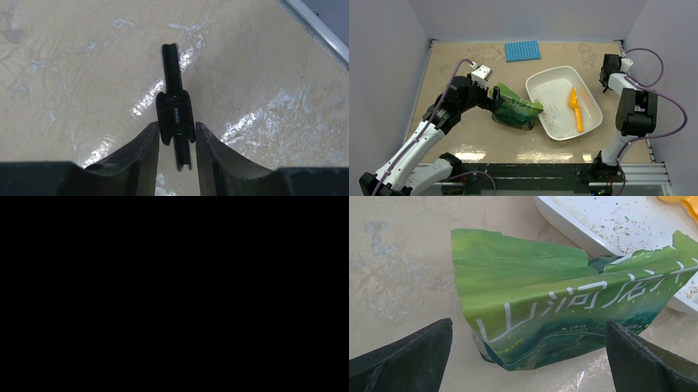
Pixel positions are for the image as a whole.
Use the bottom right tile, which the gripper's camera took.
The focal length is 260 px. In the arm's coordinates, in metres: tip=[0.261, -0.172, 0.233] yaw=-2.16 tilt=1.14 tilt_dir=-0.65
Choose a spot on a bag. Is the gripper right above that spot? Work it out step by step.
Bag: at (528, 325)
Where the gripper would land: (522, 335)
Gap right in the image ≈ 0.004 m
Gap up in the image ≈ 0.008 m
Image right, in the arm's axes = (cos(yaw), sin(yaw)) = (cos(-2.16), sin(-2.16)) = (-0.556, -0.831)
Image up, in the arm's axes = (-sin(yaw), cos(yaw)) = (0.831, -0.556)
Move = gap right × image right + gap up × image up = 0.004 × (-0.556, -0.831) + 0.008 × (0.831, -0.556) = (0.004, -0.008) m
Target = tip + move = (0.261, -0.172) + (0.004, -0.008) = (0.265, -0.180) m
Length of the move = √(0.004² + (-0.008)²) = 0.009 m
Lined up (within 0.02 m)? 0.009 < 0.02, so yes
